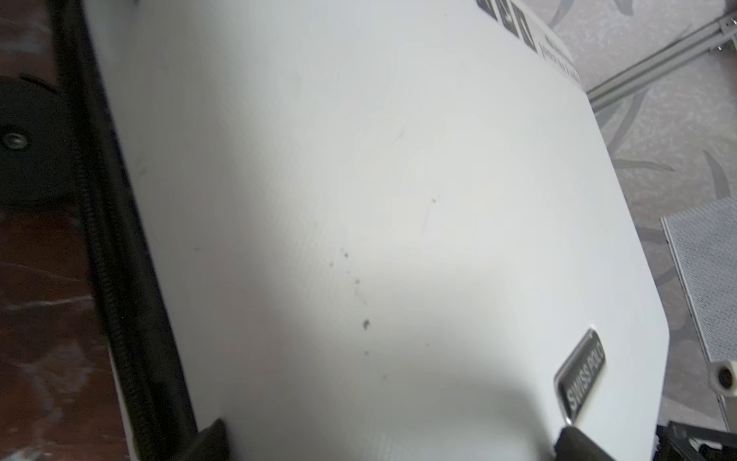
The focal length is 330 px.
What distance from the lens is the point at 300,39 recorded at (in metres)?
0.089

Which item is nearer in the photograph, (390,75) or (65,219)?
(390,75)

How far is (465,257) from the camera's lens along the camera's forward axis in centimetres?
9.9

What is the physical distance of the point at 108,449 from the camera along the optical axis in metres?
0.195

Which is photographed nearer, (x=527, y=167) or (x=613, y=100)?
(x=527, y=167)

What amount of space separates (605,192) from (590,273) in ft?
0.360

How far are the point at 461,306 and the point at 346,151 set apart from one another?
0.050 metres

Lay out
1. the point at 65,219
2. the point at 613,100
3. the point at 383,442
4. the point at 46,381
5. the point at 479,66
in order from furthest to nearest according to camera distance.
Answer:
the point at 613,100 → the point at 65,219 → the point at 46,381 → the point at 479,66 → the point at 383,442

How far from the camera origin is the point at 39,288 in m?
0.201

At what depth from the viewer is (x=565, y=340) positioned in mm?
122

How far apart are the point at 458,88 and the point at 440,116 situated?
0.022 metres

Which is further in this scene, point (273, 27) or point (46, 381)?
point (46, 381)

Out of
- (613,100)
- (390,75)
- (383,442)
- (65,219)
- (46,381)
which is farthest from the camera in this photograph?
(613,100)

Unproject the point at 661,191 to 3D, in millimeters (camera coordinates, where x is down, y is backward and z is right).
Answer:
(-67, -598, 551)

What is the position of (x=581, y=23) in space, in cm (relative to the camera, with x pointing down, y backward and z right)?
(-29.9, -52.0, 33.2)

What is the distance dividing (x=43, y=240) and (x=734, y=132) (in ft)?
2.878

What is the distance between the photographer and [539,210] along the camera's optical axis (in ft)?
0.470

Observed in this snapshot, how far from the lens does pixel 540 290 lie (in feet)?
0.397

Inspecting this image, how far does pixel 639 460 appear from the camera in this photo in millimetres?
159

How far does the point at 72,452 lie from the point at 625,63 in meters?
0.874

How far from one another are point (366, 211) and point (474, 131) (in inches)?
2.55

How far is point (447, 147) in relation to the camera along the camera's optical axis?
110mm

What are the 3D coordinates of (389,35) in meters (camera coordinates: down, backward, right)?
(-0.057, -0.109, 0.007)
